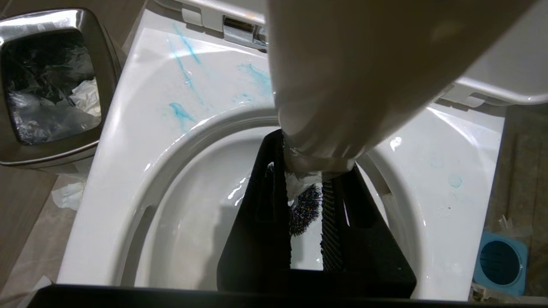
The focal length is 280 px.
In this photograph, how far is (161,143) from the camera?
0.861ft

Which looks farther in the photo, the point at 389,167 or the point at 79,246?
the point at 389,167

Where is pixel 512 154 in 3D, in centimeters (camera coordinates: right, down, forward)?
(63.7, 0.4, 73.3)

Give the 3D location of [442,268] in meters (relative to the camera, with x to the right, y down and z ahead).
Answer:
(0.164, 0.113, 0.268)

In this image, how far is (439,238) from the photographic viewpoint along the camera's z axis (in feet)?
0.894

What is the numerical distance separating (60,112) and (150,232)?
0.297 m

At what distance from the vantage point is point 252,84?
0.281 m

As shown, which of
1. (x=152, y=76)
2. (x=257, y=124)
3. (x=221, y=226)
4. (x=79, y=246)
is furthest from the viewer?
(x=221, y=226)

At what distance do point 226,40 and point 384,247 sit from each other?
0.265 metres

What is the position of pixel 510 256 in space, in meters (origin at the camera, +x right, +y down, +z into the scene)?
(0.452, 0.200, 0.525)

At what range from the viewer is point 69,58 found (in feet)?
1.542

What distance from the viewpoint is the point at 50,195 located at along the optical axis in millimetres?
644

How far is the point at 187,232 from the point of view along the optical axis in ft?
1.172

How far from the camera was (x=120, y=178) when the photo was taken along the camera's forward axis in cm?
25.3

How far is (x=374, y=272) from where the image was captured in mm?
70

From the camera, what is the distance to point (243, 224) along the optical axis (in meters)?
0.082

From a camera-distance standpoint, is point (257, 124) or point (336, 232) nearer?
point (336, 232)

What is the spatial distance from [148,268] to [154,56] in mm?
224

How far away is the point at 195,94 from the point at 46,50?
0.348 m

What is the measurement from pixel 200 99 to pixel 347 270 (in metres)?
0.237

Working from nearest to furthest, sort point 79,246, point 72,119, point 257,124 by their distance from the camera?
point 79,246
point 257,124
point 72,119

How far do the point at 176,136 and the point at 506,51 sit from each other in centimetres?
29.1

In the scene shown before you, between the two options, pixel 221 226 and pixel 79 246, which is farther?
pixel 221 226
